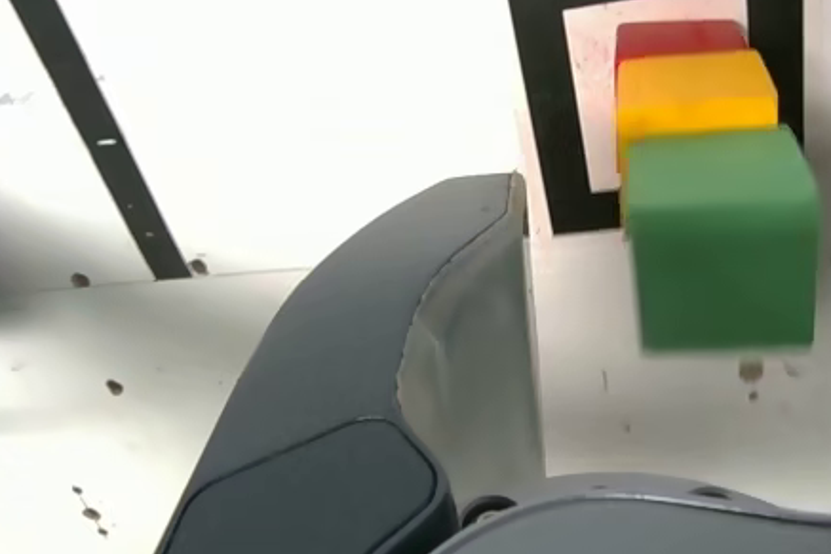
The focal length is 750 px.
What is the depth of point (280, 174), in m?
0.305
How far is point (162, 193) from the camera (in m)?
0.318
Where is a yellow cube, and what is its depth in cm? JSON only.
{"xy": [702, 92], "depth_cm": 19.2}
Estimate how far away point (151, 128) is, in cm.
30.2
